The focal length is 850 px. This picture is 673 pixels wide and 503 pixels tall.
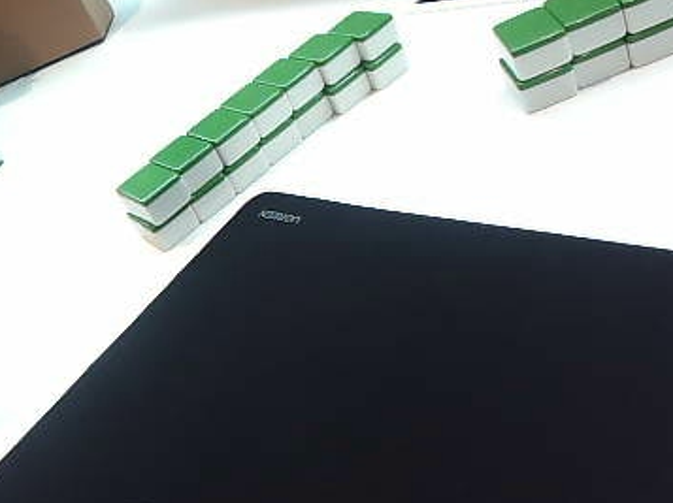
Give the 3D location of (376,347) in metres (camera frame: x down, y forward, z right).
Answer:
(0.047, 0.429, 0.019)

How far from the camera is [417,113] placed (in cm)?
59.4

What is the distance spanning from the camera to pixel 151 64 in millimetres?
866

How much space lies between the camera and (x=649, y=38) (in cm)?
52.6

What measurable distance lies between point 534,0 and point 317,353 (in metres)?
0.36

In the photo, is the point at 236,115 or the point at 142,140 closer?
the point at 236,115

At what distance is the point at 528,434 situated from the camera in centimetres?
36.0

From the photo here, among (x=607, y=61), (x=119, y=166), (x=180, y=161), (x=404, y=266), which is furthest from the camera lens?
(x=119, y=166)

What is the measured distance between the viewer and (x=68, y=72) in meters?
0.96

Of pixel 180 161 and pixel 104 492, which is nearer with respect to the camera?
pixel 104 492

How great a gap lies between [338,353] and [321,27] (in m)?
0.42

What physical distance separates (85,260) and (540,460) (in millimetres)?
374

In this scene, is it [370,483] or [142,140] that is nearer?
[370,483]

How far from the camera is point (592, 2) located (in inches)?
20.59

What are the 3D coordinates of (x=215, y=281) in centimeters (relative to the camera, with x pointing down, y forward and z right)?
(1.9, 52.2, -7.4)

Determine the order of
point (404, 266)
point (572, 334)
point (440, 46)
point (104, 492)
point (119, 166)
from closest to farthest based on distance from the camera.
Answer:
point (572, 334)
point (104, 492)
point (404, 266)
point (440, 46)
point (119, 166)

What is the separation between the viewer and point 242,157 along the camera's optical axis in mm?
593

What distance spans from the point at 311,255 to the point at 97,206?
0.24 meters

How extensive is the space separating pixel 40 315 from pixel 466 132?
0.31 m

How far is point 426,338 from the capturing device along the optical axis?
42.1 centimetres

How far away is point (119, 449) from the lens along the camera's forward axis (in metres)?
0.44

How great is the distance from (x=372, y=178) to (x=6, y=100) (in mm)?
598

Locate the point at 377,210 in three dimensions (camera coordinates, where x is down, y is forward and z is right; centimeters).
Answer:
(-2.5, 51.8, 2.5)
